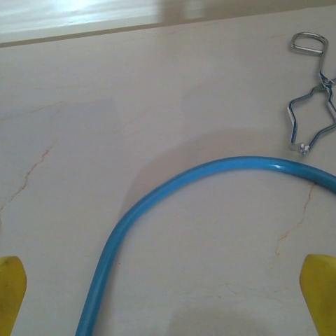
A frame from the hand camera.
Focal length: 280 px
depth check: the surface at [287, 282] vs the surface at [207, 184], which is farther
The surface at [207, 184]

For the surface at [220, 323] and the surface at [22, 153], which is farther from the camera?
The surface at [22, 153]

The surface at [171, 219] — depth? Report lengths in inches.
7.1 in

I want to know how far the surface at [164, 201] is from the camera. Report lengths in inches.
7.5 in

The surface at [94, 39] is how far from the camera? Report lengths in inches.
14.6 in

